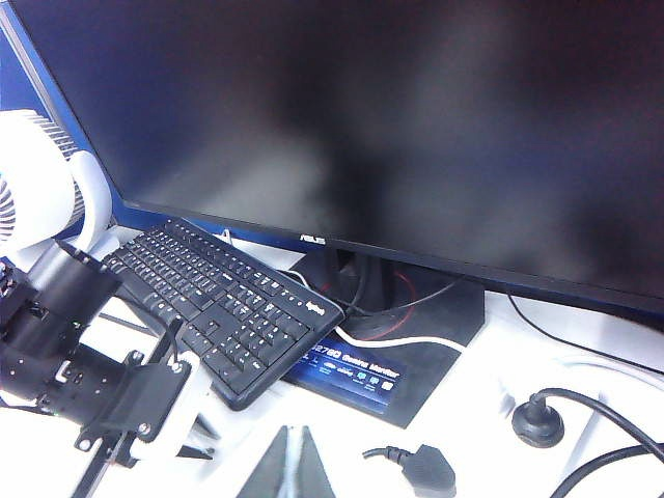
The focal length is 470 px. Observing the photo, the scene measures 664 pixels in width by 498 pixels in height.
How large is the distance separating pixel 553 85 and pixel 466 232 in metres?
0.12

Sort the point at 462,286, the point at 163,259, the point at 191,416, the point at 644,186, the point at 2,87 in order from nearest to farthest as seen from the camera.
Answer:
the point at 644,186, the point at 191,416, the point at 462,286, the point at 163,259, the point at 2,87

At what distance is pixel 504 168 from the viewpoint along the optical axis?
30.0 centimetres

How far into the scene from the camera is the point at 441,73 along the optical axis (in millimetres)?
281

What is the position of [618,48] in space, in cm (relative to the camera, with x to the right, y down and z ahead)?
(13.6, -9.7, 22.9)

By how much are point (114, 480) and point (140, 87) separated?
0.37m

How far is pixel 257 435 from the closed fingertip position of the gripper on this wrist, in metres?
0.39

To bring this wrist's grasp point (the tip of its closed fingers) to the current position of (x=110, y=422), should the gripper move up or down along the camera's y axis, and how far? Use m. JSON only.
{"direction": "down", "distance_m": 0.095}

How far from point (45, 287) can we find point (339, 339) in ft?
0.93

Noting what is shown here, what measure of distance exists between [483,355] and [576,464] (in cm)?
12.8

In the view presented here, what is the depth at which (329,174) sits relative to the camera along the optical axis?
1.259 ft

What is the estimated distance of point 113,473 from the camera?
1.476ft

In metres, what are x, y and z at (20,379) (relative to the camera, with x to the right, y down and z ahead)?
(-0.231, 0.096, 0.344)

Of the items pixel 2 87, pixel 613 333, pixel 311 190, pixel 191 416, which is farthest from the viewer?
pixel 2 87

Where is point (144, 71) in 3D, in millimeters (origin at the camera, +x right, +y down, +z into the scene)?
(-171, -156, 420)

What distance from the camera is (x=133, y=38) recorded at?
401 millimetres

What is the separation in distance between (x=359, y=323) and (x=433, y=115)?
0.28 m

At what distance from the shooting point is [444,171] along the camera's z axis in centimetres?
32.4

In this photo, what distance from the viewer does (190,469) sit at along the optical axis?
1.433 feet

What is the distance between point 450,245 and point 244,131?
19.7 centimetres

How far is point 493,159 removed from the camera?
0.982 feet

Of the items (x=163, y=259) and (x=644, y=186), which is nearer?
(x=644, y=186)

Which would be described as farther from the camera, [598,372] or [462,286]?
[462,286]

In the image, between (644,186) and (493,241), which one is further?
(493,241)

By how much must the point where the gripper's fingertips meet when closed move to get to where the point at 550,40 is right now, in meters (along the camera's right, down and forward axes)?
(0.118, -0.143, 0.147)

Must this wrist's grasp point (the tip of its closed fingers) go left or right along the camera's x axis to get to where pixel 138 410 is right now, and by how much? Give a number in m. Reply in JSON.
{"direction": "left", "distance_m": 0.136}

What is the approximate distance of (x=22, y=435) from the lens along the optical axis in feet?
1.68
